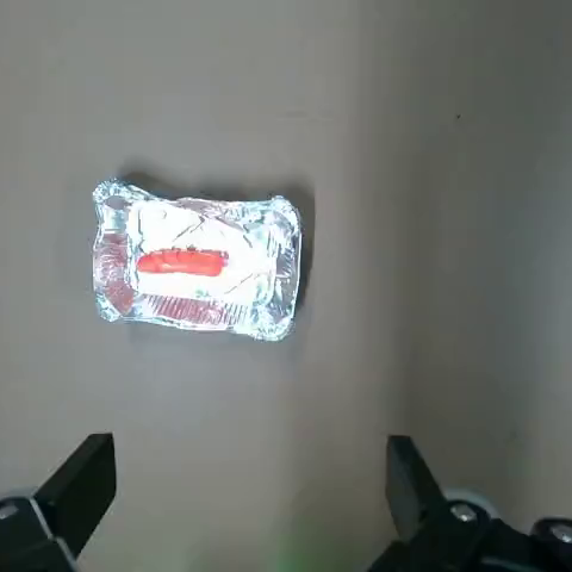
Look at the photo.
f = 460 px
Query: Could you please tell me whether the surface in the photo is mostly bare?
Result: Yes, mostly bare.
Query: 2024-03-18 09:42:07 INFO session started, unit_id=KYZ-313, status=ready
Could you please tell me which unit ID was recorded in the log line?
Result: KYZ-313
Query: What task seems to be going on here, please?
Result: Possibly picking up or placing a red item
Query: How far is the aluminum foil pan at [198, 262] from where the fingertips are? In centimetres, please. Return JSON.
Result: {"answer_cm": 38.6}
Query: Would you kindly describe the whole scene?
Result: A shiny foil tray with a red, elongated object inside sits on a plain greyish surface. Two black gripper fingers reach in from the bottom corners of the view. The rest of the surface is mostly empty, with soft shadows on the right side.
